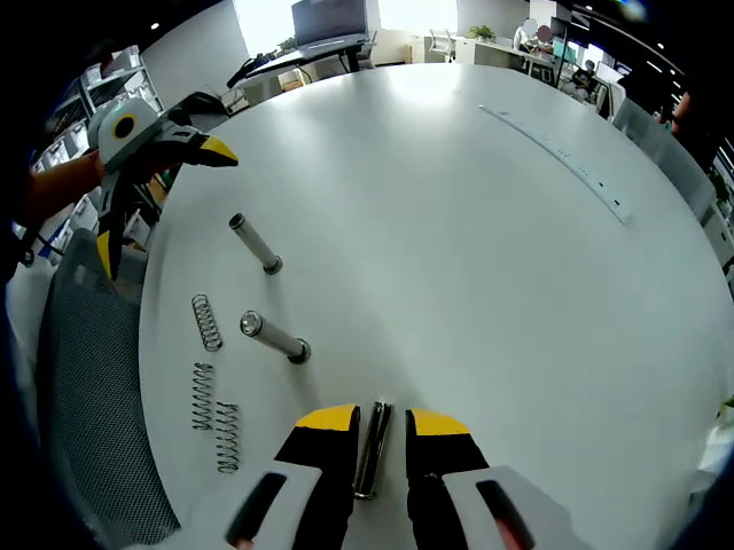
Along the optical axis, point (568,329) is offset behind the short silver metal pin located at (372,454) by 2.1 centimeters.
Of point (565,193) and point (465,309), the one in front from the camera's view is point (465,309).
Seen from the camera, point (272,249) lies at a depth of 19.4 centimeters.
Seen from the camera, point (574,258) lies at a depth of 16.0 centimeters.
